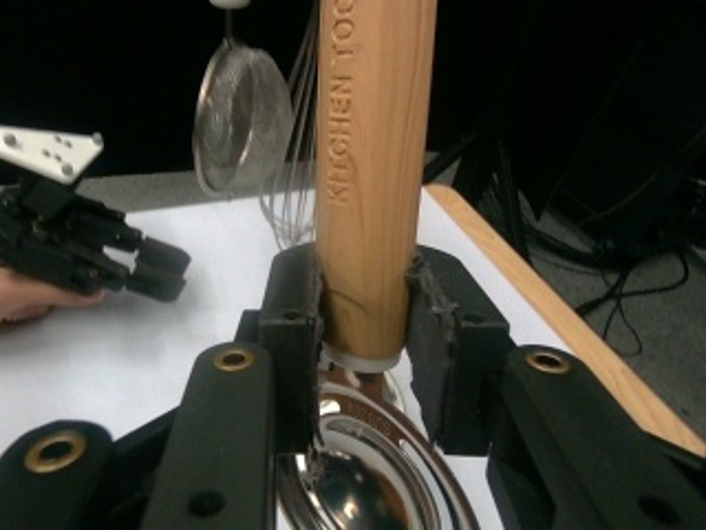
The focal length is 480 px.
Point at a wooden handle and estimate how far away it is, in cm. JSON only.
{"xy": [378, 32], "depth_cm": 8.2}
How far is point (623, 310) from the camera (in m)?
1.392
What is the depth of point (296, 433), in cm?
8.0
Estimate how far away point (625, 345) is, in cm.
129.2
